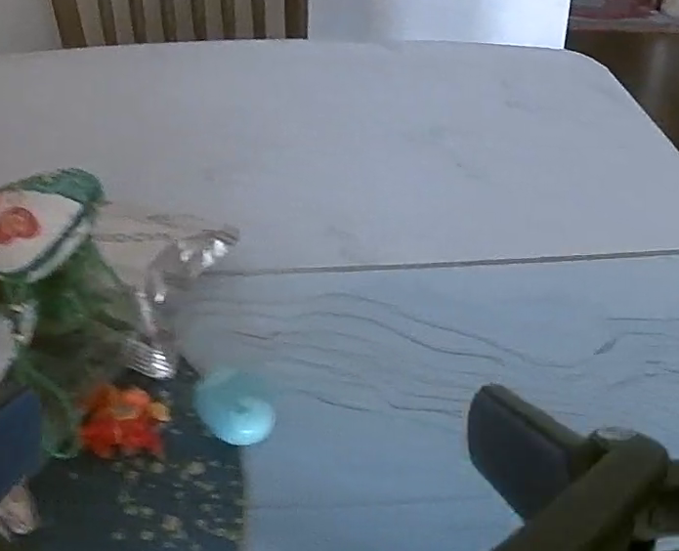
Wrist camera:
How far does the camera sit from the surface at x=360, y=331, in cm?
About 32.4 cm from the camera.
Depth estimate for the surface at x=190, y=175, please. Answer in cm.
It's 41.1 cm away.
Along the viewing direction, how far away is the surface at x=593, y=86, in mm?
Its depth is about 494 mm.
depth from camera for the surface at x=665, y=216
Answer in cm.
The camera is 39.0 cm from the surface at x=665, y=216.
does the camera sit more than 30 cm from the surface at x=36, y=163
Yes
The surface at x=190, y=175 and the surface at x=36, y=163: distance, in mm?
Best guess: 102 mm.
